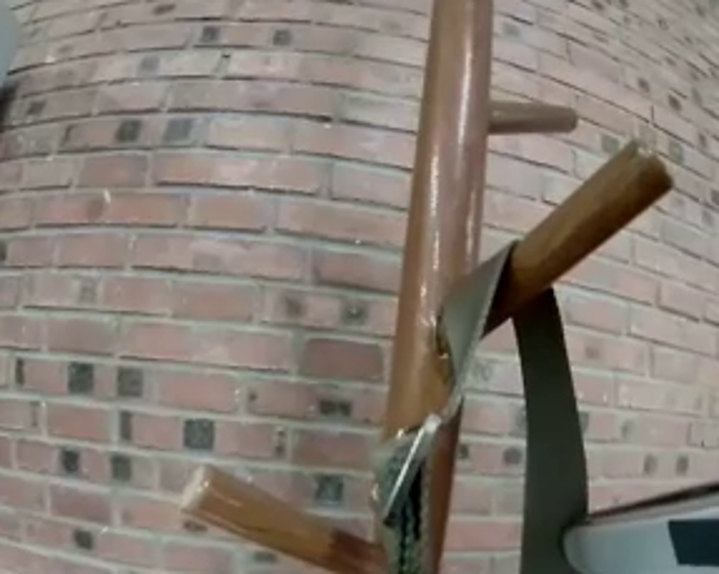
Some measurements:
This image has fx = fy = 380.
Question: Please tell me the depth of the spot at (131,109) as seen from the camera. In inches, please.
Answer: Approximately 21.3 inches.

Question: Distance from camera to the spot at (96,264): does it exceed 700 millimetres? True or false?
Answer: False

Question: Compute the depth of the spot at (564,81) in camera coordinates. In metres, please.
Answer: It's about 0.594 metres away.

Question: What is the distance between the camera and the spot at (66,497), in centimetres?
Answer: The camera is 42.4 centimetres from the spot at (66,497).

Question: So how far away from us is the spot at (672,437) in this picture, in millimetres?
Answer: The spot at (672,437) sits about 485 millimetres away.

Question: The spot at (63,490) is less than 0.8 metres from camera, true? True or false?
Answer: True

